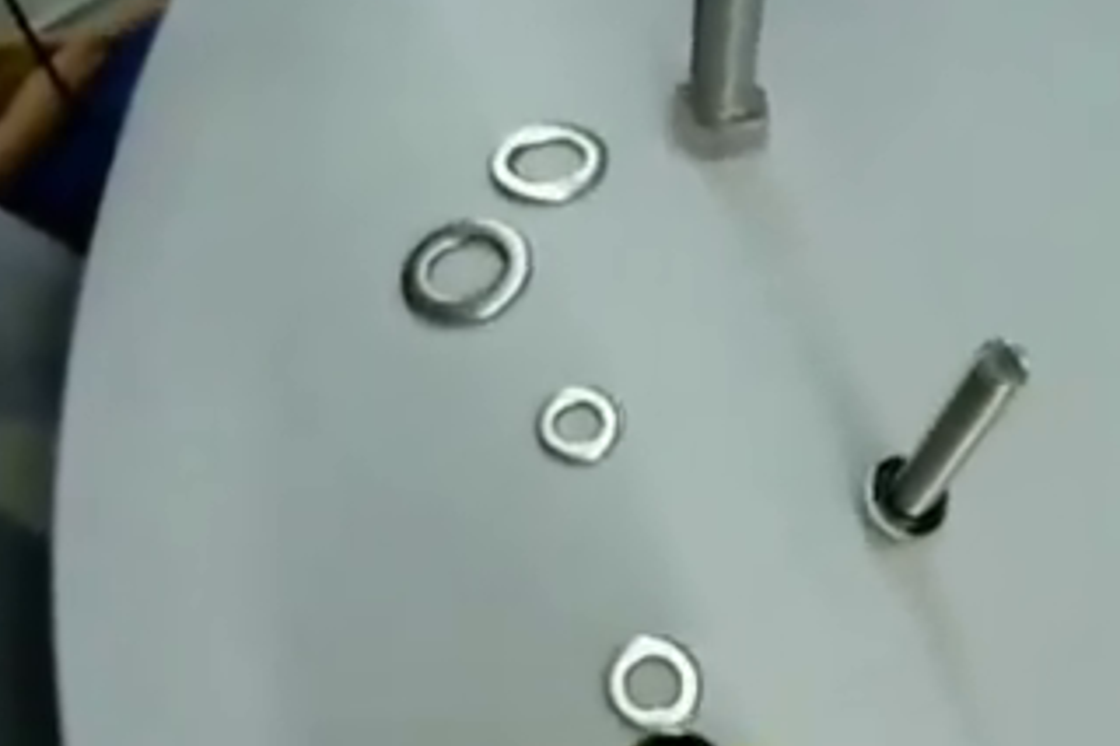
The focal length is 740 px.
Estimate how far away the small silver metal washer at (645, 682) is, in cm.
14.6
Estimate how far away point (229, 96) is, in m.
0.250
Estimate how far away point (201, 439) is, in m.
0.174
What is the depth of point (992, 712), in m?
0.139
